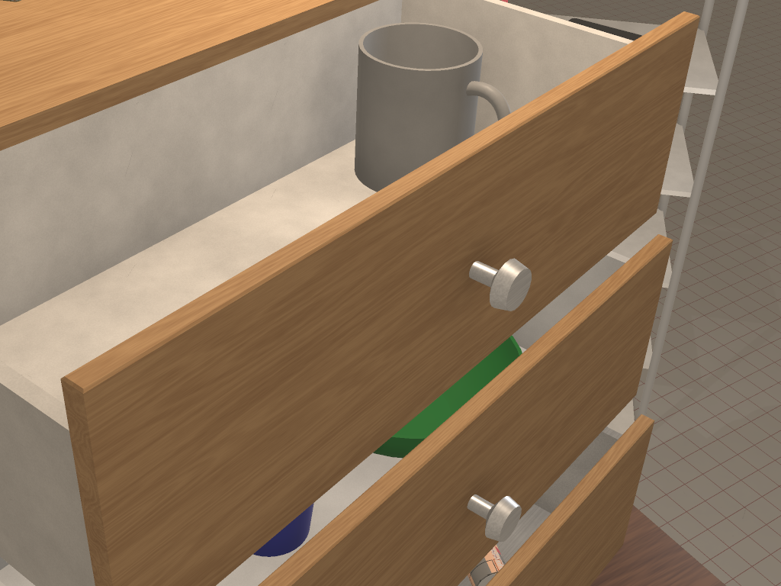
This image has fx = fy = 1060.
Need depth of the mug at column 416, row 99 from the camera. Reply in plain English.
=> The depth of the mug at column 416, row 99 is 72.0cm.
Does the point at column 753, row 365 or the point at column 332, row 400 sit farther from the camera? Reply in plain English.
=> Between the point at column 753, row 365 and the point at column 332, row 400, the object deeper in the scene is the point at column 753, row 365.
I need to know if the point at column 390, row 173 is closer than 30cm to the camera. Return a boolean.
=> false
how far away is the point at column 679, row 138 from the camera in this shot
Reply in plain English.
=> The distance between the lens and the point at column 679, row 138 is 215.2cm.
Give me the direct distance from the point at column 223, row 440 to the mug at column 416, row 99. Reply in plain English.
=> Taking depth into account, the point at column 223, row 440 and the mug at column 416, row 99 are 35.3cm apart.
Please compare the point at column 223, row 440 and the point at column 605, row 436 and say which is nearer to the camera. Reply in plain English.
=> Depth-wise, of the point at column 223, row 440 and the point at column 605, row 436, the nearer is the point at column 223, row 440.
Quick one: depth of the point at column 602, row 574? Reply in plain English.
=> The range from the camera to the point at column 602, row 574 is 92.6cm.
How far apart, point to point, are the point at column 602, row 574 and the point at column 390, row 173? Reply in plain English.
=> The point at column 602, row 574 and the point at column 390, row 173 sit about 41.5cm from each other.
